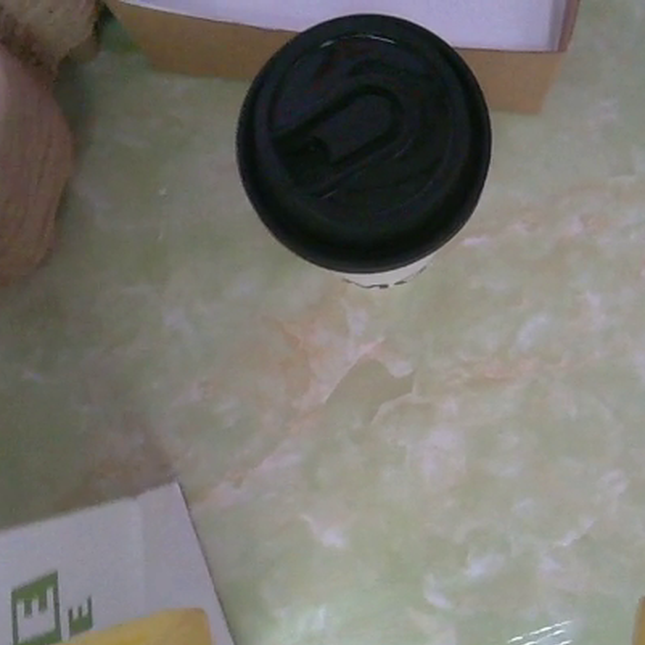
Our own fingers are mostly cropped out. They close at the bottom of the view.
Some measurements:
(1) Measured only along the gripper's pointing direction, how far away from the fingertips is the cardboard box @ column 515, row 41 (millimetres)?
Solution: 272
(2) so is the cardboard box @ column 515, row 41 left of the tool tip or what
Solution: no
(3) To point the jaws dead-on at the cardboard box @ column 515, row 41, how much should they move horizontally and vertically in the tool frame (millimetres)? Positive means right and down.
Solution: 48, -98
